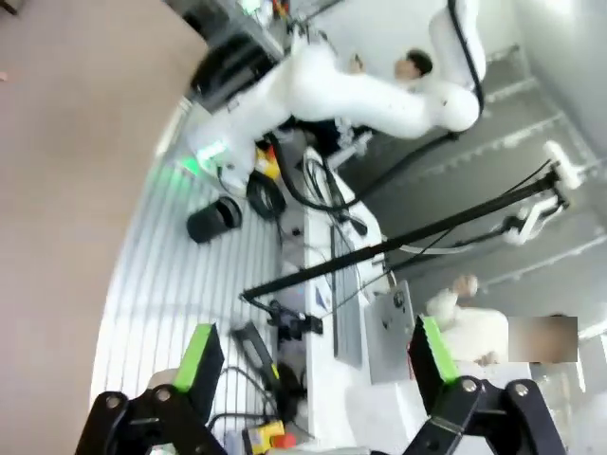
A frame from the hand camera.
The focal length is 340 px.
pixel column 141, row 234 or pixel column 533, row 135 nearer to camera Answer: pixel column 141, row 234
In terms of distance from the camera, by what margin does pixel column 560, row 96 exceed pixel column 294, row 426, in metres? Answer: 1.464m
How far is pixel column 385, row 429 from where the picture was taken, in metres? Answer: 0.561m
